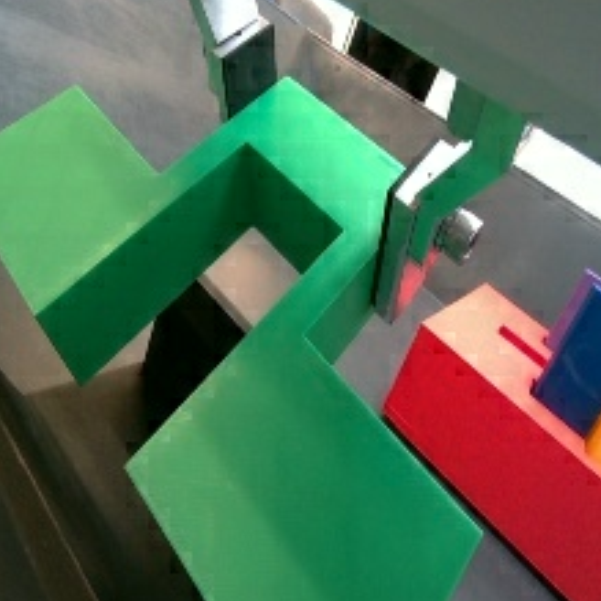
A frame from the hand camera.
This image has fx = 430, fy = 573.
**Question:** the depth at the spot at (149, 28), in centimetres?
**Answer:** Estimated at 36.6 centimetres.

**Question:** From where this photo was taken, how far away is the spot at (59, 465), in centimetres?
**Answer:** Roughly 13.2 centimetres.

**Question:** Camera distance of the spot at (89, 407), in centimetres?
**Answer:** The camera is 15.6 centimetres from the spot at (89, 407).

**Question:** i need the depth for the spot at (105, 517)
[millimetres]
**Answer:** Looks like 130 millimetres.

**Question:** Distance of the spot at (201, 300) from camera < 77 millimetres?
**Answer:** No

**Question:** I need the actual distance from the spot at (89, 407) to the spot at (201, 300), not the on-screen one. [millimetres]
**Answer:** Somewhere around 51 millimetres.

